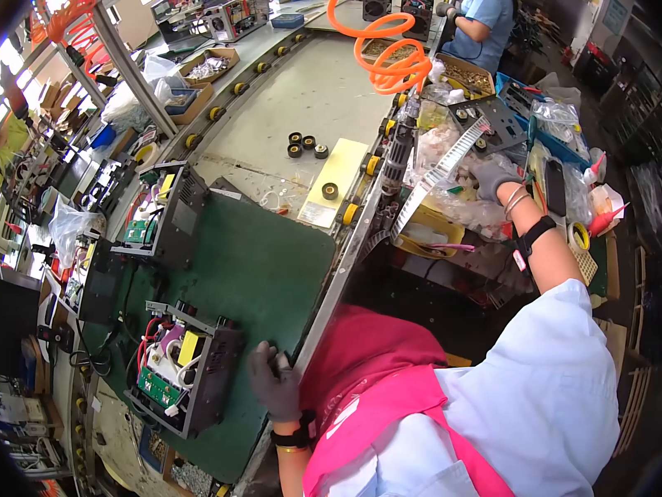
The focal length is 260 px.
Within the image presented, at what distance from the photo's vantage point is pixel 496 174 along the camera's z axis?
37.0cm

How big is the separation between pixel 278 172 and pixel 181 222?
29.4 cm

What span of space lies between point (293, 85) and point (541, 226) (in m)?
0.869

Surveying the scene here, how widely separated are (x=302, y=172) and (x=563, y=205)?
70.4 centimetres

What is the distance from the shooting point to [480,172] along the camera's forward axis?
0.398m

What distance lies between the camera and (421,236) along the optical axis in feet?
2.020

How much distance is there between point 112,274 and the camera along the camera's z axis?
43.8cm

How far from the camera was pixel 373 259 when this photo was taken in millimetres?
1078

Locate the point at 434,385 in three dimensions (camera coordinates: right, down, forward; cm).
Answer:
(12.3, 16.6, 25.5)

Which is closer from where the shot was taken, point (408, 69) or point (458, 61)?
point (408, 69)

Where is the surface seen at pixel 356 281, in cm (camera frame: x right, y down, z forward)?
(11.5, 14.6, 113.3)

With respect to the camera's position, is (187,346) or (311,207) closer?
(187,346)

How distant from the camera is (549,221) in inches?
11.05

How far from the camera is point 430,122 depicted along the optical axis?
516 mm

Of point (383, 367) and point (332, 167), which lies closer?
point (383, 367)

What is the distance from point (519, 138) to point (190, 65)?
1232mm

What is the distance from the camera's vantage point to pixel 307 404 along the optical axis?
44.3 cm

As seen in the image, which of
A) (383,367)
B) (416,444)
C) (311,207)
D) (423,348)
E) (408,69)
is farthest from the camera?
(311,207)

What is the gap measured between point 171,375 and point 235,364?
4.84 inches

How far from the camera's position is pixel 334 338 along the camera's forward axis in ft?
1.723

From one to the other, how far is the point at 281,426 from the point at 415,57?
579 mm

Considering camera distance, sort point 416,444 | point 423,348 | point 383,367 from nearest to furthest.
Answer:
point 416,444
point 383,367
point 423,348

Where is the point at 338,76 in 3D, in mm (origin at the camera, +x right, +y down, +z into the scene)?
(25, -613, 757)
